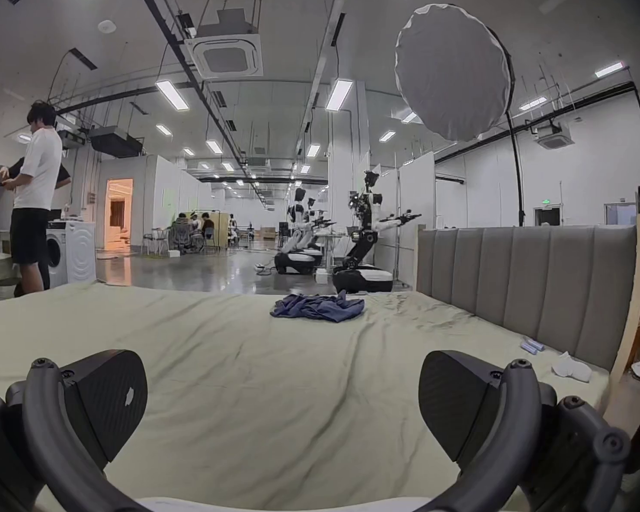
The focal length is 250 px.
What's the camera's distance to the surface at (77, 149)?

About 446.3 cm

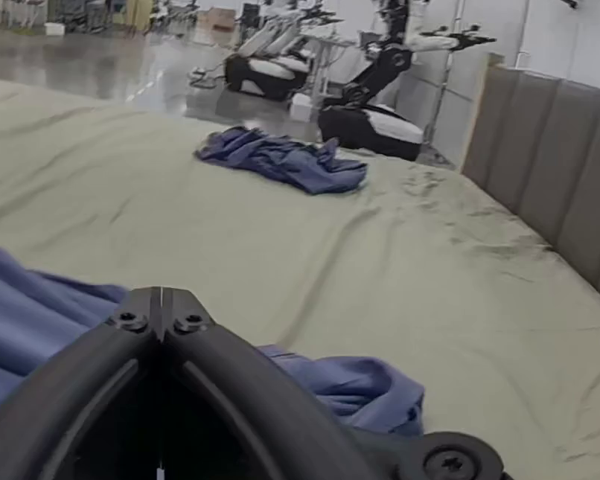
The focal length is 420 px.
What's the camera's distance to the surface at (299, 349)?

About 43.7 cm

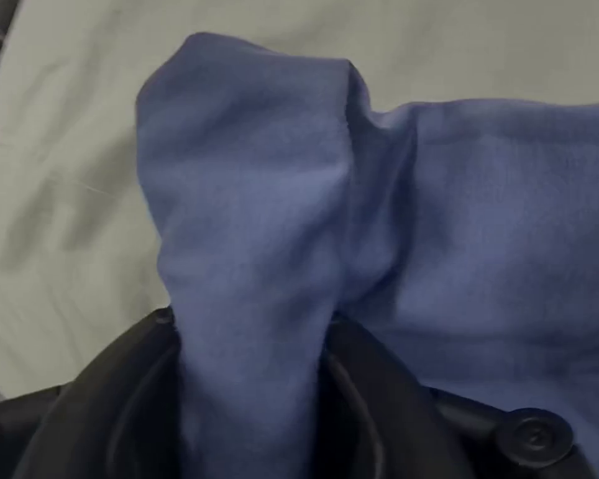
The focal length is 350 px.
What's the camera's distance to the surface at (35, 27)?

About 20.6 cm

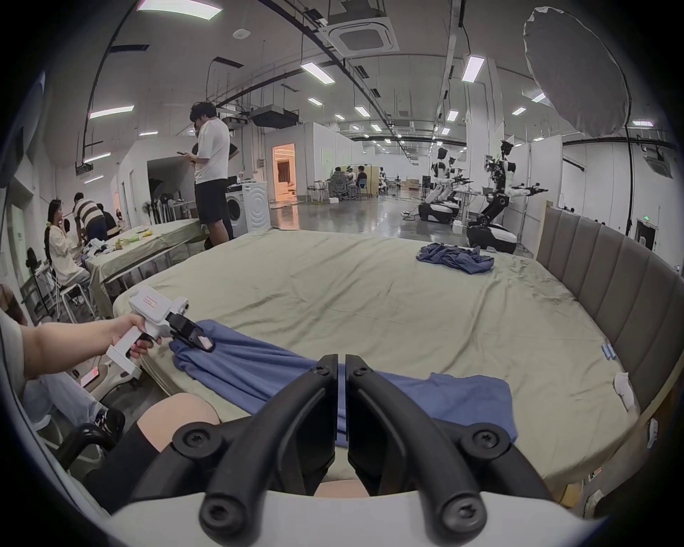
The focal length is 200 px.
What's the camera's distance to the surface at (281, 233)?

About 130.0 cm

